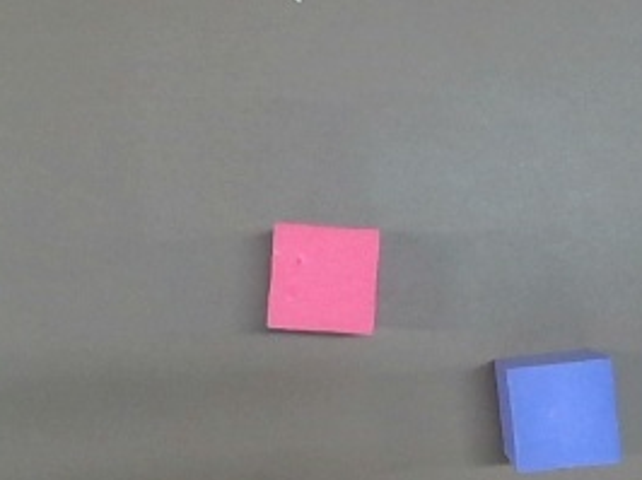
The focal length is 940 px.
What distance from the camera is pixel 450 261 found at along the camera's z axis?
22.64 inches

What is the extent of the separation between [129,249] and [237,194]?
7.5 centimetres

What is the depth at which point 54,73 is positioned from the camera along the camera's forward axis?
0.593 metres

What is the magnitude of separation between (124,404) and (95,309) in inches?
2.41

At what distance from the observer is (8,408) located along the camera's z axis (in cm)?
58.9

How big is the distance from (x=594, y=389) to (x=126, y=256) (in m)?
0.292

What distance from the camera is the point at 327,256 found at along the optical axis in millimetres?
522

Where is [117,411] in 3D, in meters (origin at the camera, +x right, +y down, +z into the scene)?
(-0.126, 0.107, 0.585)

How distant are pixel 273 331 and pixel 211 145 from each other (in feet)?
0.396

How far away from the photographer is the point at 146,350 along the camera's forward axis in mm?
585

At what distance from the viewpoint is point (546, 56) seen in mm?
575

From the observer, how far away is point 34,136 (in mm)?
593

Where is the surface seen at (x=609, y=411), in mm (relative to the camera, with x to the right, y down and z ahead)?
(161, 96, 508)

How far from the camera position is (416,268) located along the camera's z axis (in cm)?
57.6

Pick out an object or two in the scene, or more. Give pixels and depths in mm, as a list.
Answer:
- loose red cube (327, 278): 521 mm
